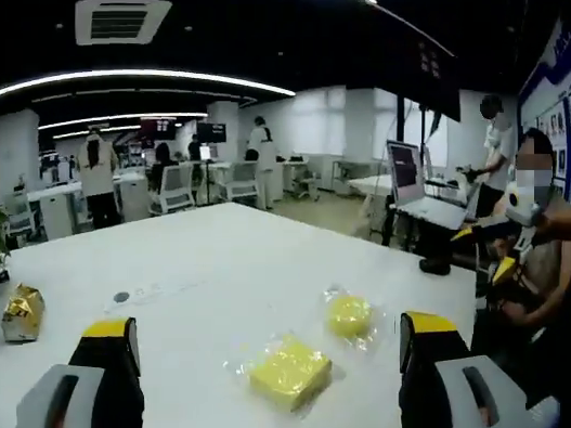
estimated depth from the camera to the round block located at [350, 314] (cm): 34
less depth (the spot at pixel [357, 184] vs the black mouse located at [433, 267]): black mouse located at [433, 267]
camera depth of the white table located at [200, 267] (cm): 55
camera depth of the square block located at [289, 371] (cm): 24
